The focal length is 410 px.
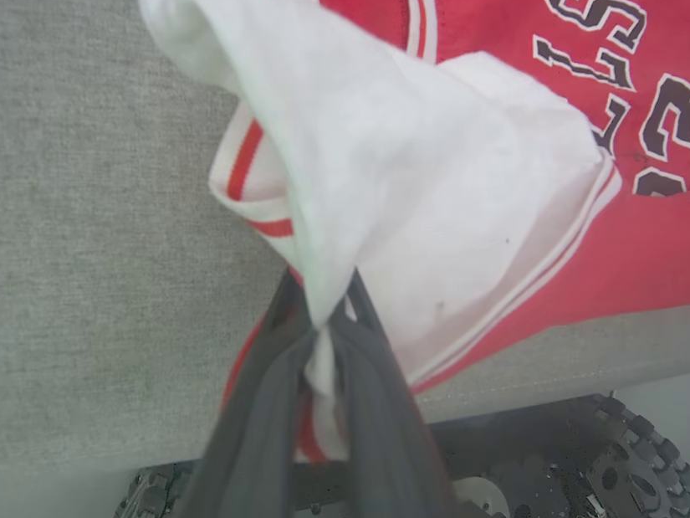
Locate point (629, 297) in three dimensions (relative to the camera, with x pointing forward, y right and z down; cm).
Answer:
(19.7, 13.5, 1.8)

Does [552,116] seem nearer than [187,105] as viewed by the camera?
No

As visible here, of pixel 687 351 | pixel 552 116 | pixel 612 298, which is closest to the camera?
pixel 552 116

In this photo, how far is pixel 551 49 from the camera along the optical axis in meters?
0.177

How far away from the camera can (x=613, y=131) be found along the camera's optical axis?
0.617 feet

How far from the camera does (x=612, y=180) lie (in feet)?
0.583

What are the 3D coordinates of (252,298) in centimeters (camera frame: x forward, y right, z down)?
(15.7, -3.5, 1.5)

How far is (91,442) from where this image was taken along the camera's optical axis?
0.145 m

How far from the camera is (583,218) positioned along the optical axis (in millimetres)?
166

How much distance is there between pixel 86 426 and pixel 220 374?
4.8 centimetres

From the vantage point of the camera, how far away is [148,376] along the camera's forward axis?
148 millimetres

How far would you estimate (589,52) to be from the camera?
184mm

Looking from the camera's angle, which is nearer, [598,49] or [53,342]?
[53,342]

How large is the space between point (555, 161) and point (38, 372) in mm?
204

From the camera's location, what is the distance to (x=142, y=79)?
13.7cm

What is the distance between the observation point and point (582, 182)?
16.5 cm

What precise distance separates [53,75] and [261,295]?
103mm

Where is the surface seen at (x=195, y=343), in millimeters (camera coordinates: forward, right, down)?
(152, -55, 31)

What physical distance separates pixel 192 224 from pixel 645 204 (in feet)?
0.660

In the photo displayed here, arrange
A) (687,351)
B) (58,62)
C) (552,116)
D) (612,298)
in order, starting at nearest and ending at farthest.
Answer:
(58,62), (552,116), (612,298), (687,351)

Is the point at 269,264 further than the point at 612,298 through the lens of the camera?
No

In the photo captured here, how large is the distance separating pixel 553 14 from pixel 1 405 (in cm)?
26.5

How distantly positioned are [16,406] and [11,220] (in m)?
0.063
